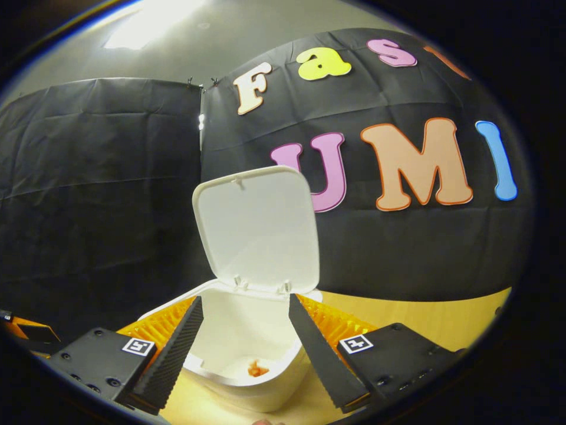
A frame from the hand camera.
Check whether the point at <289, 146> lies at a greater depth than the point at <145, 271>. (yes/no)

no

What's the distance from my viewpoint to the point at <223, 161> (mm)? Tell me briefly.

I'd say 858 millimeters.

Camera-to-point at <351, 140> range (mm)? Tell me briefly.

581 millimeters from the camera.

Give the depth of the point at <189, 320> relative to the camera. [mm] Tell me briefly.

99 millimeters from the camera.

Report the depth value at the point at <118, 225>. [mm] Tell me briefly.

793 millimeters, roughly.

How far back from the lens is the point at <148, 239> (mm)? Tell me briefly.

837 millimeters or so.

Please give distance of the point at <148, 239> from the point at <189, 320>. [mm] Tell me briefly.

About 980 millimeters, straight-line.

